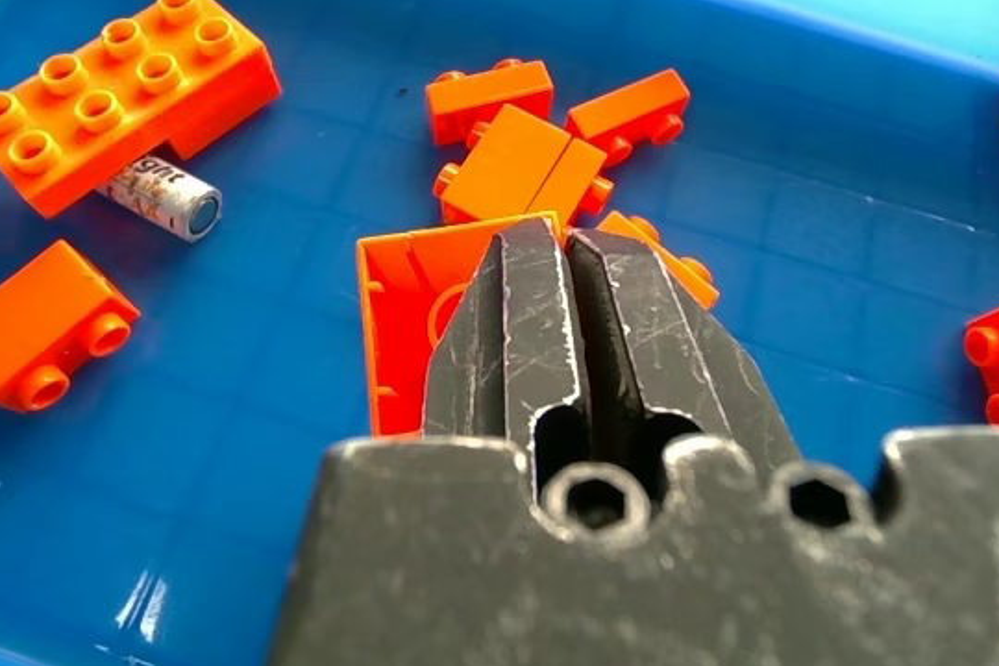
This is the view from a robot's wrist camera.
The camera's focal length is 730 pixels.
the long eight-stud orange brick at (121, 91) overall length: 2.4 inches
